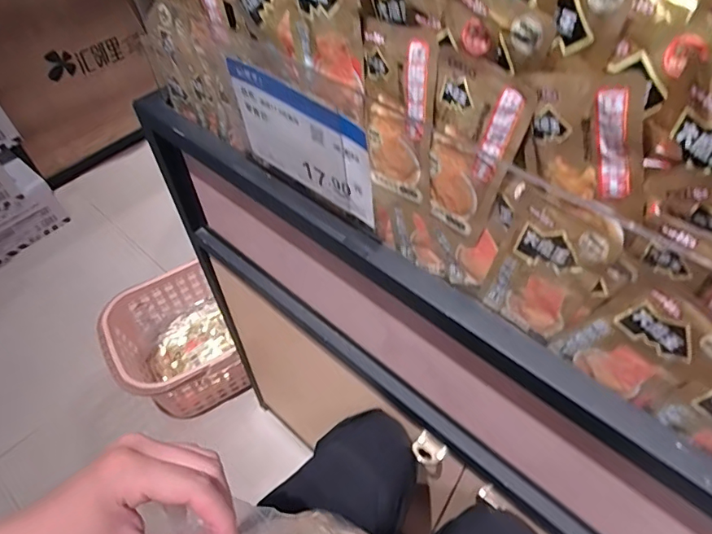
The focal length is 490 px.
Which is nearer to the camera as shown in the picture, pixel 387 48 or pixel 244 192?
pixel 387 48

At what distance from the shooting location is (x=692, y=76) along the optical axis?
0.220m

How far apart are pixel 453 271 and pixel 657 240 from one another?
0.512 ft

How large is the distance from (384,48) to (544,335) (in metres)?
0.224

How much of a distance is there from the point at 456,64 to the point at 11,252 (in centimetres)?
163.1

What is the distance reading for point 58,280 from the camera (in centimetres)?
145.5

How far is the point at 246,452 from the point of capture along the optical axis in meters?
1.146

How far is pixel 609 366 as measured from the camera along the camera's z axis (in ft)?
1.067

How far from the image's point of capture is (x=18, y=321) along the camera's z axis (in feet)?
4.591

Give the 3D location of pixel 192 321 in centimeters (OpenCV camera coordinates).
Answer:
(-42.4, 14.0, 127.6)

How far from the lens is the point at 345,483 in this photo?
0.542 meters

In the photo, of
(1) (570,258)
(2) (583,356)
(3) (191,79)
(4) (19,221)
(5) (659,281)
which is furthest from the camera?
(4) (19,221)

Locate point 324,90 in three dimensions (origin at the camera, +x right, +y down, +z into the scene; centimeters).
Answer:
(-2.3, -13.1, 36.4)

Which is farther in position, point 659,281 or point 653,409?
point 653,409

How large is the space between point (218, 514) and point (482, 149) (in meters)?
0.262

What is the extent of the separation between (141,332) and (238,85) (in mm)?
1000

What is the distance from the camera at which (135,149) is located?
197.0cm

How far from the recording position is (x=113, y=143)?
1.925 meters

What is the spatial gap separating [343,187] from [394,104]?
0.286ft

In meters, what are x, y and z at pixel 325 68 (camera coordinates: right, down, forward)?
(-0.022, -0.142, 0.351)

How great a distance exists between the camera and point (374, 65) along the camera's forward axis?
318 millimetres

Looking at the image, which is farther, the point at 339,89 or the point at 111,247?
the point at 111,247

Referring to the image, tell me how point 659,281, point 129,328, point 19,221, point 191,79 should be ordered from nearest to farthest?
1. point 659,281
2. point 191,79
3. point 129,328
4. point 19,221
